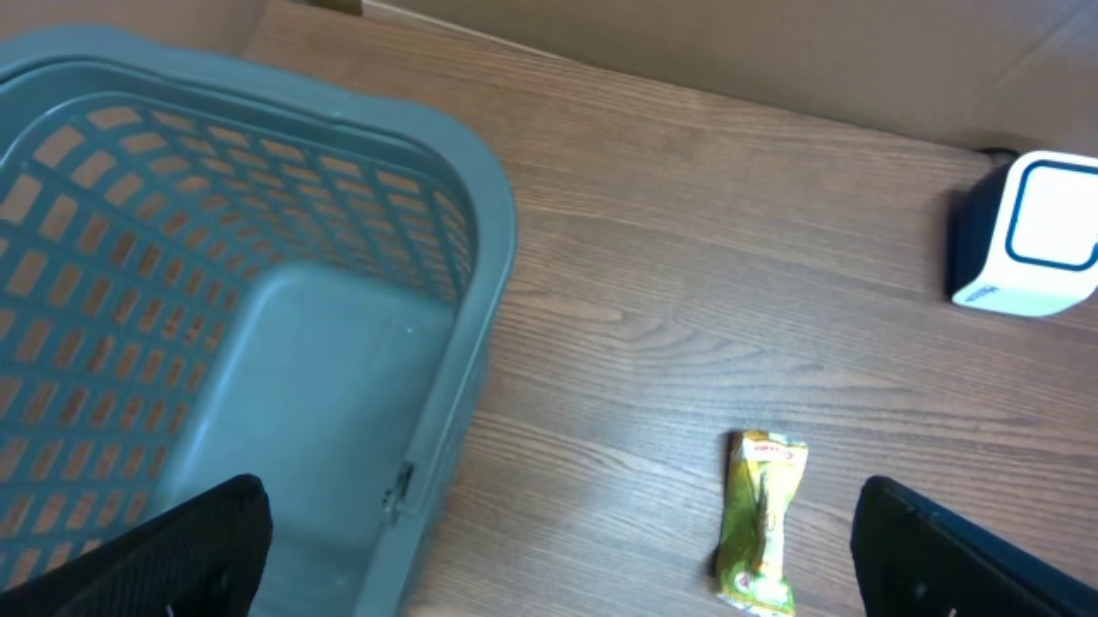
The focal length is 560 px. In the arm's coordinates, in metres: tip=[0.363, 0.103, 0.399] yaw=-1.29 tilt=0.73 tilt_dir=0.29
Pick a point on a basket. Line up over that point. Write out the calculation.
Basket: pixel (481, 189)
Going straight down, the gripper lands at: (550, 475)
Error right in the picture ≈ -0.032 m
Error up in the picture ≈ 0.126 m
Picture right, in the arm's axes = (cos(yaw), sin(yaw)) = (cos(-1.29), sin(-1.29)) = (0.277, -0.961)
Picture up, in the arm's axes = (-sin(yaw), cos(yaw)) = (0.961, 0.277)
Move = error right * picture right + error up * picture up = -0.032 * (0.277, -0.961) + 0.126 * (0.961, 0.277) = (0.112, 0.066) m
Goal = tip + move = (0.363, 0.103) + (0.112, 0.066) = (0.475, 0.169) m
Distance to move = sqrt(0.112^2 + 0.066^2) = 0.130 m
Lined up before moving (within 0.02 m)? 0.130 >= 0.02, so no
